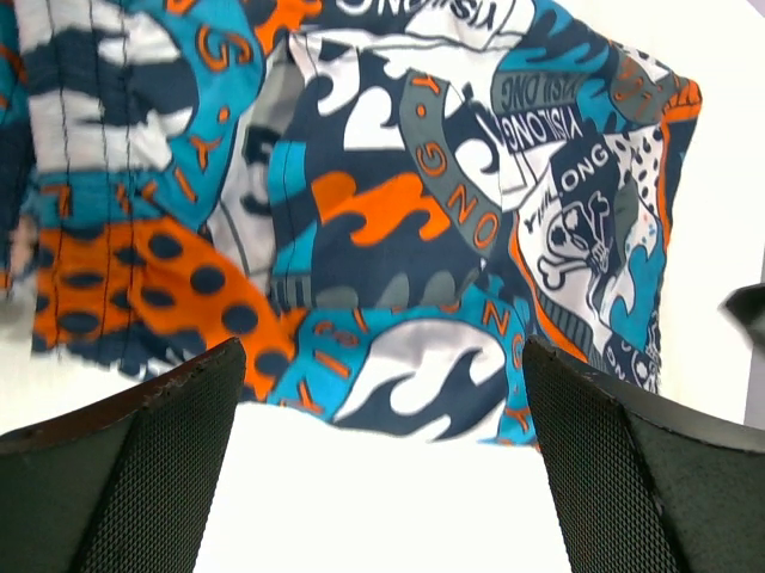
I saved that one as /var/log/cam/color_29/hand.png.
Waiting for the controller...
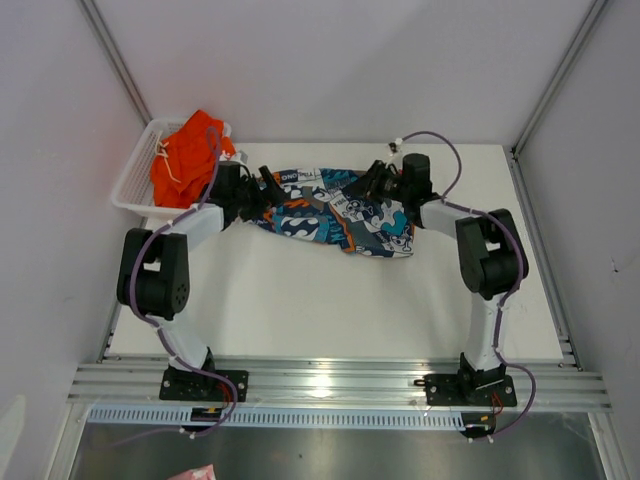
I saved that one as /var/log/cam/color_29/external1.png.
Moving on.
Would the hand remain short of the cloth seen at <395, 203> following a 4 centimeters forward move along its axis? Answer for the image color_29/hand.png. yes
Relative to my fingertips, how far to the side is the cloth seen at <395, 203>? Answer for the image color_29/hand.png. 0.6 centimeters right
